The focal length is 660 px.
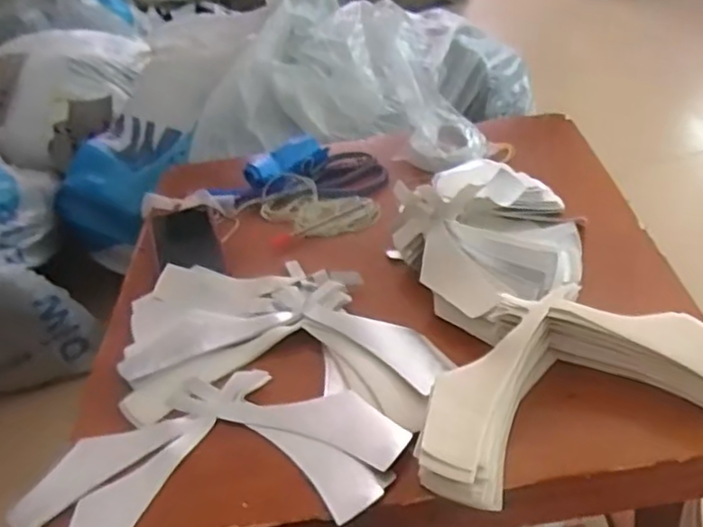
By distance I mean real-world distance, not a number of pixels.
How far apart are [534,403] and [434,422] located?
11.8 cm

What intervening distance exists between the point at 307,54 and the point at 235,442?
2.763 feet

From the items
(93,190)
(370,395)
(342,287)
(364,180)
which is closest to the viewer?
(370,395)

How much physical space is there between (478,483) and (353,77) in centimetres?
92.3

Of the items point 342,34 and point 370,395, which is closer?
point 370,395

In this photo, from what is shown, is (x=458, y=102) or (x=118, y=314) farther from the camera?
(x=458, y=102)

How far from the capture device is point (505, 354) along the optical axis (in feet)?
1.830

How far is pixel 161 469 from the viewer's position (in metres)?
0.582

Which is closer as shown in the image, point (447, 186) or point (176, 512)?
point (176, 512)

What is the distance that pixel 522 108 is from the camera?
5.110ft

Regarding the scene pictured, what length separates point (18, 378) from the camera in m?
1.219

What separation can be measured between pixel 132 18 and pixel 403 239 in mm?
1893

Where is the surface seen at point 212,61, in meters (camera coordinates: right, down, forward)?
(-0.287, -0.423, 1.424)

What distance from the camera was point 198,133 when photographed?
1241 mm

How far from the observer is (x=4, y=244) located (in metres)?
1.232

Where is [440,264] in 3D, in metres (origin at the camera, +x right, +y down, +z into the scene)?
(0.095, 0.001, 0.688)

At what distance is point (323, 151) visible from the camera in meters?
0.953

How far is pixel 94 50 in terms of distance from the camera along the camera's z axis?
1714 mm

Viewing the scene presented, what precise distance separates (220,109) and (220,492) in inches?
33.10

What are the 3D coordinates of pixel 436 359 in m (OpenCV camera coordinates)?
(0.083, 0.093, 0.630)

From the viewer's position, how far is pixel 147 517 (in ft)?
1.793

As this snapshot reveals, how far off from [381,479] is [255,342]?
213 mm

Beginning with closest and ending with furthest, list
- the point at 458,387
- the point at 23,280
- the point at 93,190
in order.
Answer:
the point at 458,387
the point at 23,280
the point at 93,190
